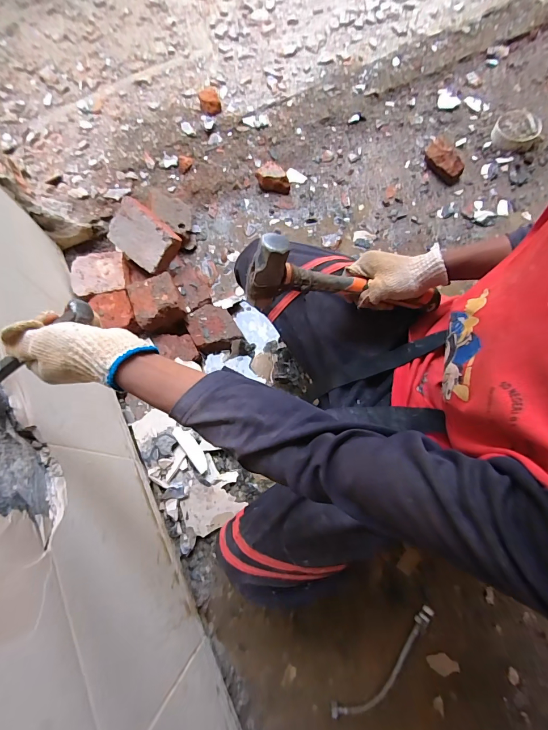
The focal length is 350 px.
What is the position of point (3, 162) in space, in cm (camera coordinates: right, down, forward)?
(-56.9, -42.5, 73.0)

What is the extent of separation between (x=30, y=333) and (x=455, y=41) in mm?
1457

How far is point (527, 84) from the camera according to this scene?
1026 mm

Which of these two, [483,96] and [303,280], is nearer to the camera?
[303,280]

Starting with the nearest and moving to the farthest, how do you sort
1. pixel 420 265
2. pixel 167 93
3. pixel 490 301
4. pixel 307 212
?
pixel 490 301
pixel 420 265
pixel 307 212
pixel 167 93

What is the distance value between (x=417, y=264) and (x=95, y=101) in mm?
1185

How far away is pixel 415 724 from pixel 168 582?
0.470m

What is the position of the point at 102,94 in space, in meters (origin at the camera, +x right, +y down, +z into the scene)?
(-0.537, -0.847, 1.090)

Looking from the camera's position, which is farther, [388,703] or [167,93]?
[167,93]

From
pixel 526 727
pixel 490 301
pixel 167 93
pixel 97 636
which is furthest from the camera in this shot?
pixel 167 93

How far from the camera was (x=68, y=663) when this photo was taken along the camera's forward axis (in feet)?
1.034

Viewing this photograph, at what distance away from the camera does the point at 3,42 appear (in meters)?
1.212

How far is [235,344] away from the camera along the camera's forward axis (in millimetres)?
814

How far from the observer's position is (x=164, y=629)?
49.3cm

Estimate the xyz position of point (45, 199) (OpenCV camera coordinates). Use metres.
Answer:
(-0.549, -0.398, 0.837)

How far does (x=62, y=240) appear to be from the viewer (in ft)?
2.846

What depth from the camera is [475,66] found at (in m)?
1.073

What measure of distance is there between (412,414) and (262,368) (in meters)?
0.410

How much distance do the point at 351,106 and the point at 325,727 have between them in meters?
1.449

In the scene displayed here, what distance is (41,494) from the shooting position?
41.1cm

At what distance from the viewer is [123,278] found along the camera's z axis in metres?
0.801

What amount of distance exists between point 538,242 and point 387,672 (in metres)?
0.699
